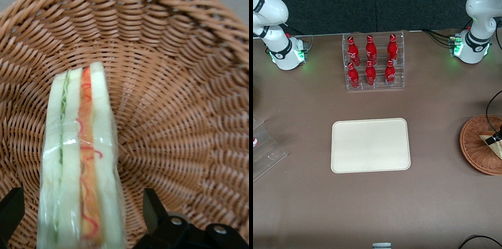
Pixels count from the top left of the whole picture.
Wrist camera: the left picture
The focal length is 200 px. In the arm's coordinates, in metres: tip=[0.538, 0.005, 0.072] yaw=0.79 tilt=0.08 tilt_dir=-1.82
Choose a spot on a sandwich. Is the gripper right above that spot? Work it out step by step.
Sandwich: pixel (80, 170)
Spot straight below the gripper: (85, 191)
Gap right in the picture ≈ 0.001 m
Gap up in the picture ≈ 0.030 m
Picture right, in the arm's axes = (cos(yaw), sin(yaw)) = (cos(0.79), sin(0.79)) = (0.704, 0.710)
Picture up, in the arm's axes = (-sin(yaw), cos(yaw)) = (-0.710, 0.704)
Move = gap right × picture right + gap up × picture up = 0.001 × (0.704, 0.710) + 0.030 × (-0.710, 0.704) = (-0.021, 0.022) m
New position = tip + move = (0.538, 0.005) + (-0.021, 0.022) = (0.517, 0.027) m
Length of the move = √((-0.021)² + 0.022²) = 0.030 m
Lined up (within 0.02 m)? 0.030 ≥ 0.02, so no
